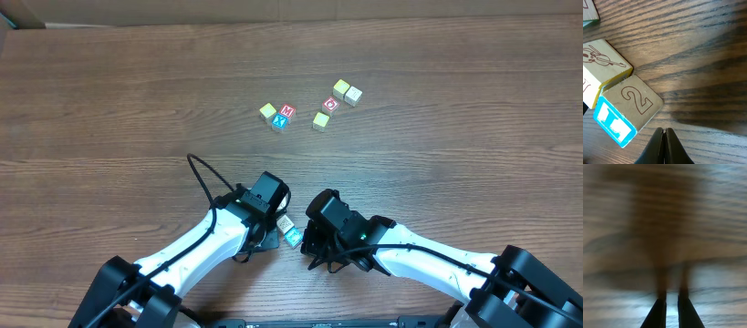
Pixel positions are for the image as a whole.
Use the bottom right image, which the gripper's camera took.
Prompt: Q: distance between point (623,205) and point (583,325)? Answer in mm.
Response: 79 millimetres

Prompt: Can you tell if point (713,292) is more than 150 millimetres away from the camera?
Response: No

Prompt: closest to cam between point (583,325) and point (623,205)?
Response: Point (623,205)

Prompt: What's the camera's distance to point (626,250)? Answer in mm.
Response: 85 millimetres

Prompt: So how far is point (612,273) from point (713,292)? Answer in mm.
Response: 55 millimetres

